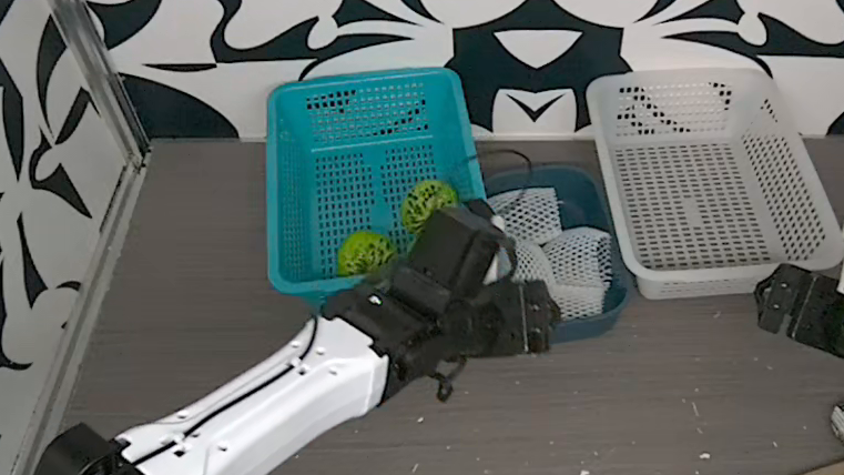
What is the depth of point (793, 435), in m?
0.94
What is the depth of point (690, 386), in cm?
98.3
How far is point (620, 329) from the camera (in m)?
1.03
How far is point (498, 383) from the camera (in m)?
0.99
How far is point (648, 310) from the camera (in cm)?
104.9
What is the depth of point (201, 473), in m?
0.46
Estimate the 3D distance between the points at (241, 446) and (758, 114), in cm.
90.7
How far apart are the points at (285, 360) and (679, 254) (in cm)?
66.5
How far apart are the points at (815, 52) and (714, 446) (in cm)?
58.8
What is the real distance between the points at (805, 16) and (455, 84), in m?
0.48
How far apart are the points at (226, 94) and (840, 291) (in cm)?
83.1
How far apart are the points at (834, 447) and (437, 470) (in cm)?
44.0
